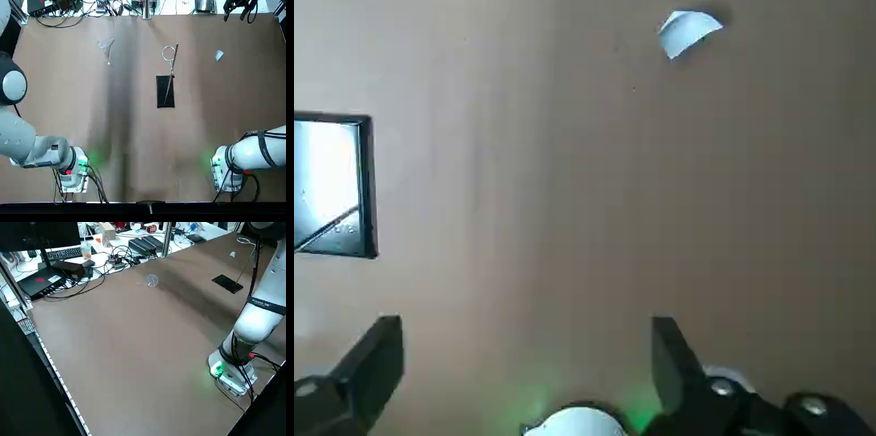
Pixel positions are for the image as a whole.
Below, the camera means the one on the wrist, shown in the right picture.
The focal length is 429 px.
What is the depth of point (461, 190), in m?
0.59
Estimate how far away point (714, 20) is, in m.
0.50
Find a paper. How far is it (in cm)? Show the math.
Position in the image: (686, 30)
Opposite edges: (675, 9), (696, 42)
Apparent span = √((696 - 675)² + (42 - 9)²) = 39 px
Real span ≈ 4.7 cm
Depth = focal length · real span / apparent span = 429 · 4.7 / 39 = 51.7 cm
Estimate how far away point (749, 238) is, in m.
0.60
